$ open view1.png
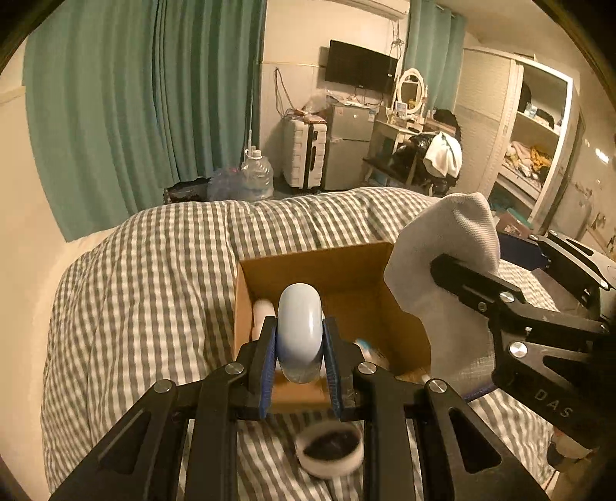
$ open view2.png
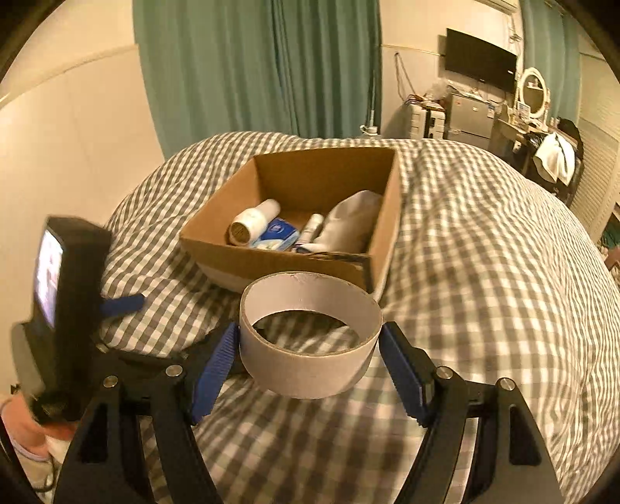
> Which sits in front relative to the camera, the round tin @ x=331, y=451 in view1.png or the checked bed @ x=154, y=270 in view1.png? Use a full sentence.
From the camera's viewpoint, the closer of the round tin @ x=331, y=451 in view1.png and the checked bed @ x=154, y=270 in view1.png is the round tin.
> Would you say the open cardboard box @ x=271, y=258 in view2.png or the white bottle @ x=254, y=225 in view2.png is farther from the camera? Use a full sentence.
Of the open cardboard box @ x=271, y=258 in view2.png and the white bottle @ x=254, y=225 in view2.png, the one farther from the camera is the white bottle.
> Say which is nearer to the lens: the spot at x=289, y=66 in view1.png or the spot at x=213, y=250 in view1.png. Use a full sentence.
Depth-wise, of the spot at x=289, y=66 in view1.png and the spot at x=213, y=250 in view1.png, the nearer is the spot at x=213, y=250 in view1.png.
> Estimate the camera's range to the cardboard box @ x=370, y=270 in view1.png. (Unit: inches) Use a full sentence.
The depth of the cardboard box @ x=370, y=270 in view1.png is 14.3 inches.
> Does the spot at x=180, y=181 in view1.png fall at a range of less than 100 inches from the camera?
yes
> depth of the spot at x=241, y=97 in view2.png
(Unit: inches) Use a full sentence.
The z-distance from the camera to the spot at x=241, y=97 in view2.png is 50.9 inches.
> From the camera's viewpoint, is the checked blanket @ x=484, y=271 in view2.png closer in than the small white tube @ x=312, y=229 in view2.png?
yes
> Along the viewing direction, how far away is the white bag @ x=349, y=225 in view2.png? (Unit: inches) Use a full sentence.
The white bag @ x=349, y=225 in view2.png has a depth from the camera of 10.9 inches.
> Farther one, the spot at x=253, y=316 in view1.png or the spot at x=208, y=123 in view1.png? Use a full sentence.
Checking the spot at x=253, y=316 in view1.png against the spot at x=208, y=123 in view1.png, the farther from the camera turns out to be the spot at x=208, y=123 in view1.png.
